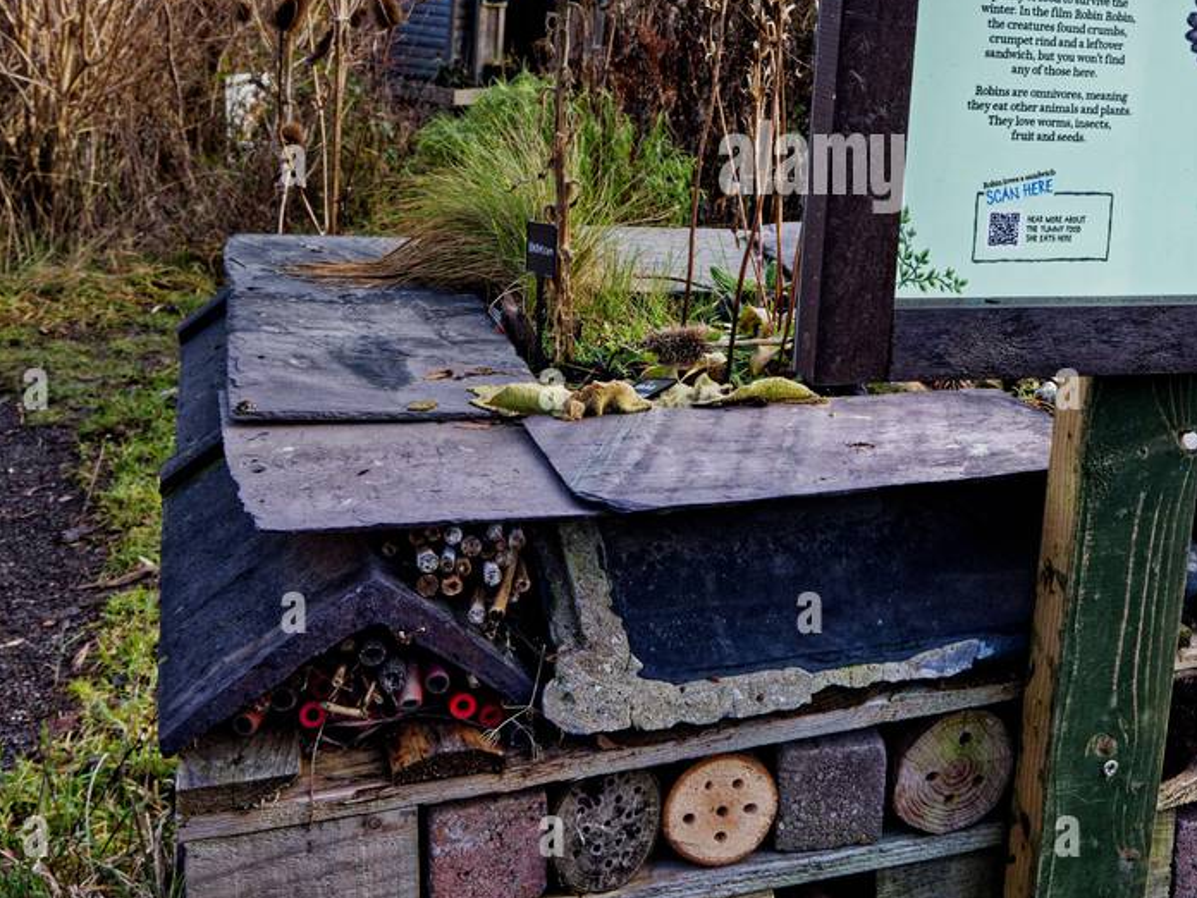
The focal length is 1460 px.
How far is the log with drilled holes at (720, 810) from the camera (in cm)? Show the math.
Edge pixels: (662, 810), (777, 810)
Physical span ≈ 17.1 cm
Span in pixels = 777 − 662 = 115 px
Depth = focal length × physical span / span in pixels = 1460 × 17.1 / 115 = 217.1 cm
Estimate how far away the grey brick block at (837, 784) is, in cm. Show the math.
Edge pixels: (830, 736), (830, 850)
Physical span ≈ 17.5 cm
Span in pixels = 850 − 736 = 114 px
Depth = focal length × physical span / span in pixels = 1460 × 17.5 / 114 = 224.1 cm
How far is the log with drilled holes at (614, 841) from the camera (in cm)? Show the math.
Edge pixels: (608, 775), (607, 891)
Physical span ≈ 16.7 cm
Span in pixels = √((608 − 607)² + (891 − 775)²) = 116 px
Depth = focal length × physical span / span in pixels = 1460 × 16.7 / 116 = 210.2 cm
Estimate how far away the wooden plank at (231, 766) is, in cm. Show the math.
Edge pixels: (175, 777), (302, 763)
Physical span ≈ 16.5 cm
Span in pixels = √((302 − 175)² + (777 − 763)²) = 128 px
Depth = focal length × physical span / span in pixels = 1460 × 16.5 / 128 = 188.2 cm
